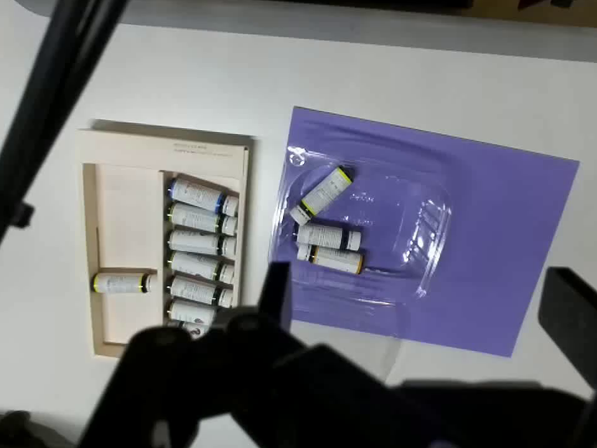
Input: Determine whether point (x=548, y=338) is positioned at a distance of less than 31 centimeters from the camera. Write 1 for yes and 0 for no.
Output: 0
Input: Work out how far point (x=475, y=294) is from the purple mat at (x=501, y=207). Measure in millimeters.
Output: The straight-line distance between point (x=475, y=294) and the purple mat at (x=501, y=207) is 115 millimeters.
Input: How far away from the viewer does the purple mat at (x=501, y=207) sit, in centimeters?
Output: Looking through the camera, the purple mat at (x=501, y=207) is about 53.4 centimeters away.
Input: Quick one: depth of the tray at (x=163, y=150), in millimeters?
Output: The camera is separated from the tray at (x=163, y=150) by 516 millimeters.
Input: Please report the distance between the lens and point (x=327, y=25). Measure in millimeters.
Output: The depth of point (x=327, y=25) is 492 millimeters.
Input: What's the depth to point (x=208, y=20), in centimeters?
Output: The z-distance from the camera to point (x=208, y=20) is 49.9 centimeters.
